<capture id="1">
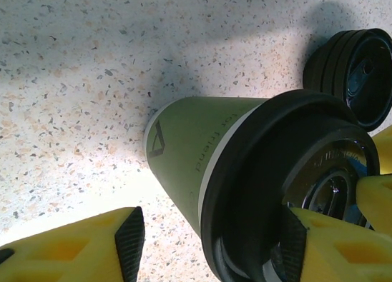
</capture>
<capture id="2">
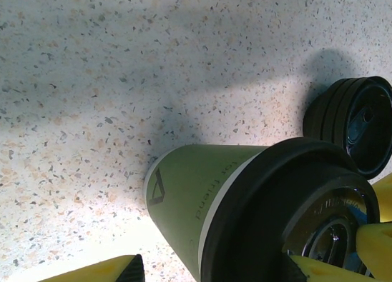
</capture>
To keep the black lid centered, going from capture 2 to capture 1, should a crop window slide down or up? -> up
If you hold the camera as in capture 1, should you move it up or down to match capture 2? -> up
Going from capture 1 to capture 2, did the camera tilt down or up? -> up
